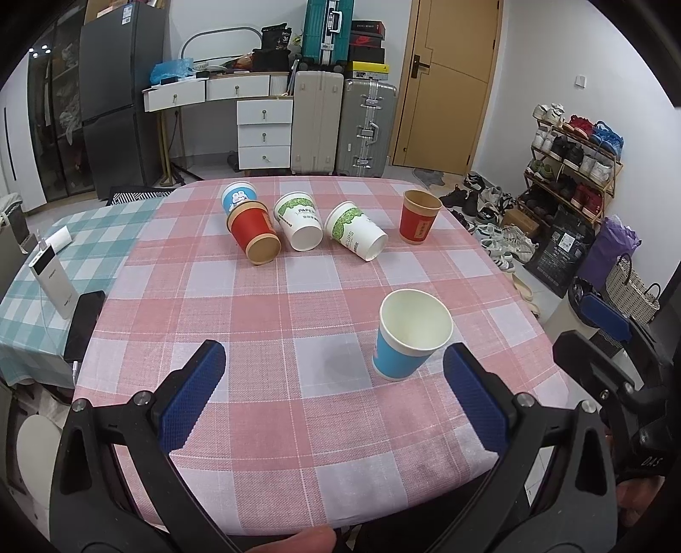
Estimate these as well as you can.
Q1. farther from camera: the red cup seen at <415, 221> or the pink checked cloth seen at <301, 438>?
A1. The red cup sits farther back.

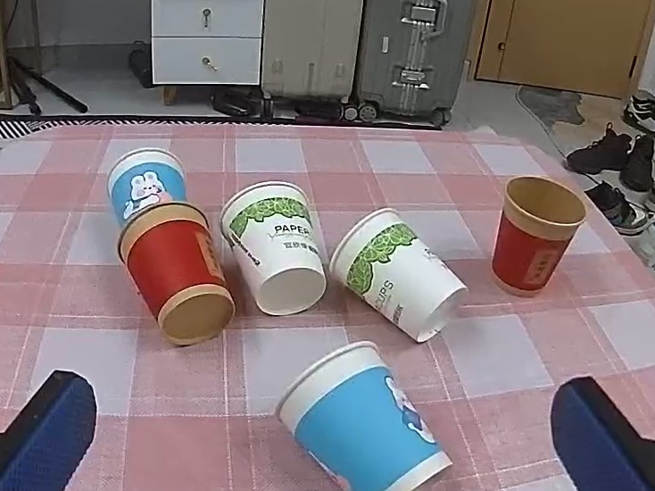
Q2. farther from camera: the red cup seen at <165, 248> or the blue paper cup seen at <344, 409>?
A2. The red cup sits farther back.

